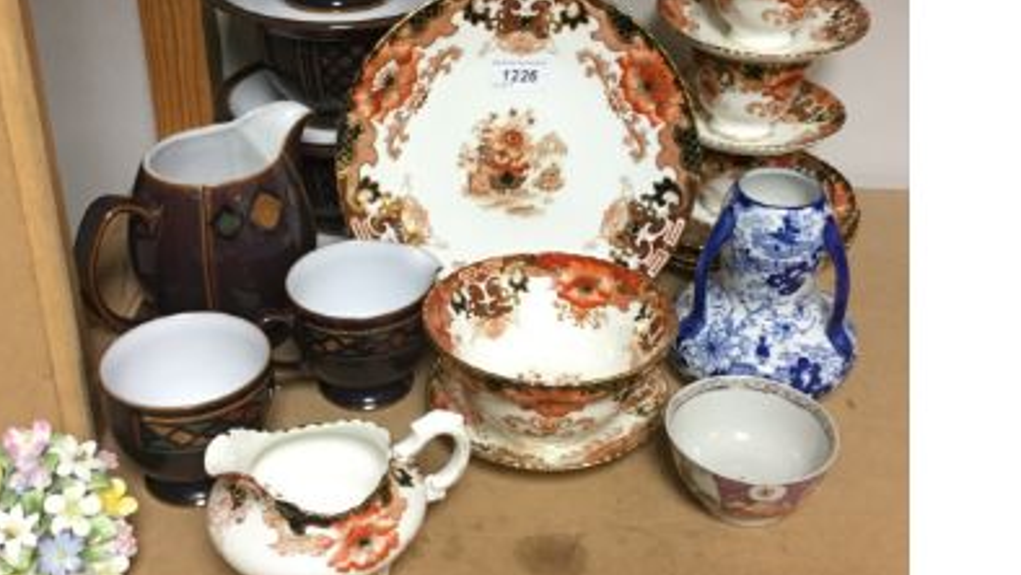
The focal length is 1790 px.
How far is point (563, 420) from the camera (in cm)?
97.6
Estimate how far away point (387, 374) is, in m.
1.044
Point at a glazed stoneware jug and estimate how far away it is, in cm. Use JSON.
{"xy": [325, 508], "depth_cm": 94.6}
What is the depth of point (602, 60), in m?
1.119
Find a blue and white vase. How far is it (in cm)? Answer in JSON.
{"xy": [768, 288], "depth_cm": 104.2}
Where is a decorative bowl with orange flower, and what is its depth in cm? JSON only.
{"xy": [550, 358], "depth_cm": 106.1}
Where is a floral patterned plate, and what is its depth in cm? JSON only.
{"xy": [519, 130], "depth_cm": 113.0}
